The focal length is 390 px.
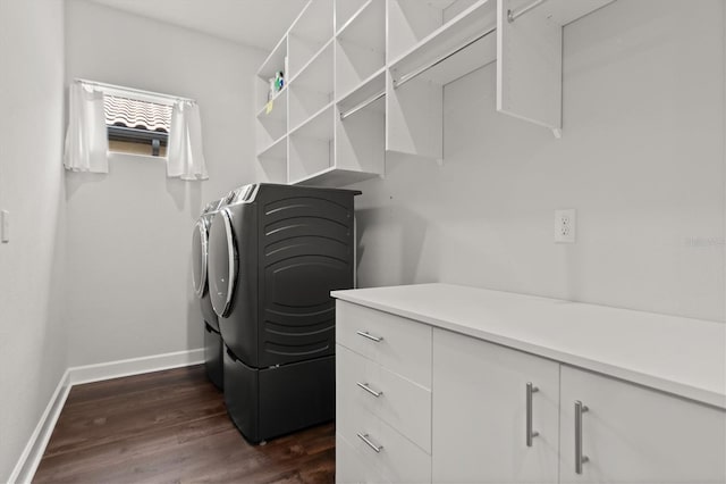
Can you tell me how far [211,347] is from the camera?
283 centimetres

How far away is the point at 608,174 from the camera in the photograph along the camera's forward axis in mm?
1235

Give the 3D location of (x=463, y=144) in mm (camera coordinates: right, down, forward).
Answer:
(465, -449, 1788)

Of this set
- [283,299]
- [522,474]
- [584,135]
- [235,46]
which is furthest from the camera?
[235,46]

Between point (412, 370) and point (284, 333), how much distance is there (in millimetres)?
1008

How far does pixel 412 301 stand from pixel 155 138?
2.79m

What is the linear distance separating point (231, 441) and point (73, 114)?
2474mm

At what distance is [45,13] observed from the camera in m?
2.10

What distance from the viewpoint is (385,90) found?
191cm

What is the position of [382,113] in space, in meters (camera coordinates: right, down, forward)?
(0.11, -0.74, 2.23)

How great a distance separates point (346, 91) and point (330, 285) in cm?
106

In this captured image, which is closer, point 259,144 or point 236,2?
point 236,2

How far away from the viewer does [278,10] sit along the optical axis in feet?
9.63

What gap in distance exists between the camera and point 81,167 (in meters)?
2.72

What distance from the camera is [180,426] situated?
218cm

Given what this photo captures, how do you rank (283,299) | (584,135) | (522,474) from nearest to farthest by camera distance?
1. (522,474)
2. (584,135)
3. (283,299)

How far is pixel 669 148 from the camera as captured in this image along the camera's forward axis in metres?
1.09

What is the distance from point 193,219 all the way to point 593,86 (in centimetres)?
299

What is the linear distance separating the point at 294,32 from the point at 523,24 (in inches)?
73.6

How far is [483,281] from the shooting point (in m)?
1.68

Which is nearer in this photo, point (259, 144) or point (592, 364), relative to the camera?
point (592, 364)

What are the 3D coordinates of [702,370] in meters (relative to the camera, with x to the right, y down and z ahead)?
(0.57, 0.22, 0.65)

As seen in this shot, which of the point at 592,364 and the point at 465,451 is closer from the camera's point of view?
the point at 592,364
